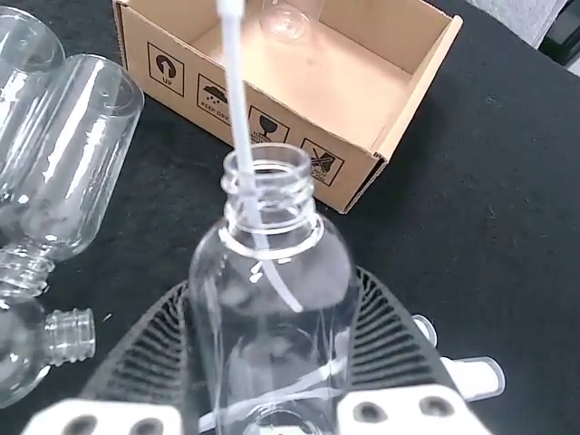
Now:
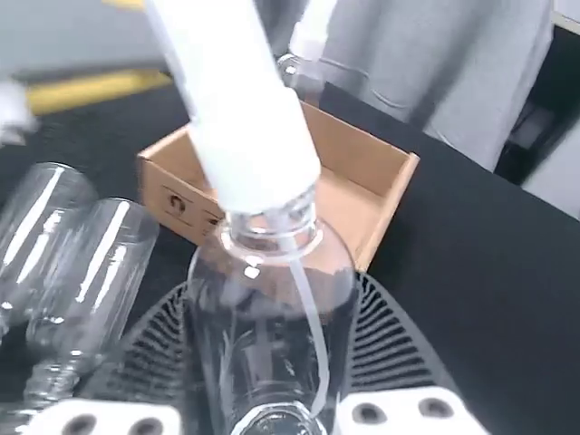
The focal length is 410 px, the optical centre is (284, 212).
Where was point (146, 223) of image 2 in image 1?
[128, 92]
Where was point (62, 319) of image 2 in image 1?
[28, 198]
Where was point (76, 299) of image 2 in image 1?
[44, 175]
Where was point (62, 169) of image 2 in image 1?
[18, 17]
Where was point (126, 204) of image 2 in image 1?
[101, 63]
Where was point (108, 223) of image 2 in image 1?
[79, 88]
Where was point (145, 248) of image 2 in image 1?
[127, 123]
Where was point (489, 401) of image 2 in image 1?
[513, 304]
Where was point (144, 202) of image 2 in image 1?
[125, 64]
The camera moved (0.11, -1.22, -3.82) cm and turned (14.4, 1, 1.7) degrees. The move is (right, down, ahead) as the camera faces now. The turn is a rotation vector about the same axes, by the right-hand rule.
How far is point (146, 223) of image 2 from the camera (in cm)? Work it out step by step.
In image 1: (128, 92)
Lens distortion: small
Corrected for the turn = (128, 92) rotated by (-14.4, -1, -1.7) degrees = (124, 202)
Disparity in x = 124 - 146 = -22 px
Pixels from centre = 124 - 284 = -160 px
Depth = (focal length × move right - pixels from centre × move ahead) / disparity = (410 × 0.11 - (-160) × (-3.82)) / (-22) = (45.1 - 611.2) / (-22) = -566.1 / (-22) = 25.7 cm
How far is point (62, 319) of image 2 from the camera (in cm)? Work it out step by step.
In image 1: (28, 198)
Lens distortion: small
Corrected for the turn = (28, 198) rotated by (-14.4, -1, -1.7) degrees = (12, 311)
Disparity in x = 12 - 62 = -50 px
Pixels from centre = 12 - 284 = -272 px
Depth = (focal length × move right - pixels from centre × move ahead) / disparity = (410 × 0.11 - (-272) × (-3.82)) / (-50) = (45.1 - 1039.04) / (-50) = -993.94 / (-50) = 19.9 cm
